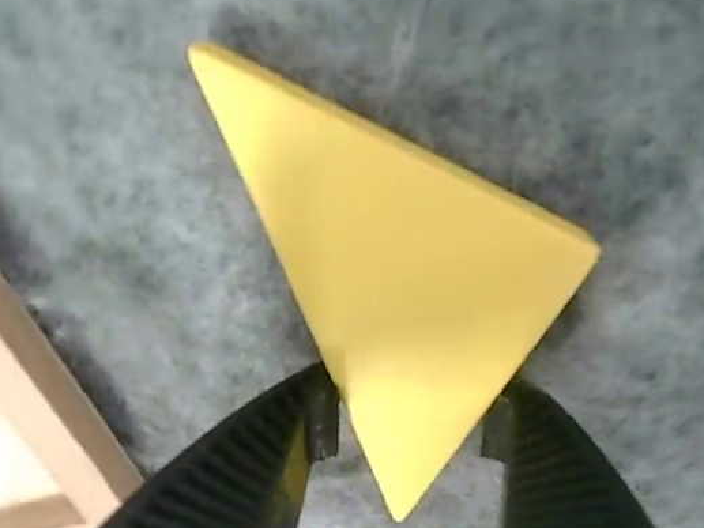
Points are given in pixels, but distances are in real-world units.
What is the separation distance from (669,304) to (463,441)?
0.153 ft

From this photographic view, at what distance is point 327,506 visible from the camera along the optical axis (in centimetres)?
13.2

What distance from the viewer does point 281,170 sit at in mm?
93

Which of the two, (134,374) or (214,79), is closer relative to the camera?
(214,79)

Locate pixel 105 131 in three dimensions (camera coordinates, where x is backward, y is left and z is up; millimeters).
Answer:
(-100, 39, 21)

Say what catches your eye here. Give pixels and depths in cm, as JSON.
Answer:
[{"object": "yellow triangle", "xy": [396, 286], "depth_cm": 10.0}]

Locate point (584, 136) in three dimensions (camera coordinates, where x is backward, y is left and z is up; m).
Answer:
(-0.093, -0.036, 0.020)

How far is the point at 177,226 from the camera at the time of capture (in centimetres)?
10.6

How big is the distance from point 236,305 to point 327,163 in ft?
0.11

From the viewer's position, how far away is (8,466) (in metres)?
0.13

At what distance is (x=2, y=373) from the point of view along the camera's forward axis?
11.3cm

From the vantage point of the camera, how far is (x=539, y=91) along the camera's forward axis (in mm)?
91

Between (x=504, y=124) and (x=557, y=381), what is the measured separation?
0.164 feet

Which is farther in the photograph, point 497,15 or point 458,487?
point 458,487

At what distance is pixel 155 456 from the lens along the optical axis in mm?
129

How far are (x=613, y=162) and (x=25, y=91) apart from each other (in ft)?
0.30

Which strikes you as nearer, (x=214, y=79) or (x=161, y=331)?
(x=214, y=79)

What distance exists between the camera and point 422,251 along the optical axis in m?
0.10
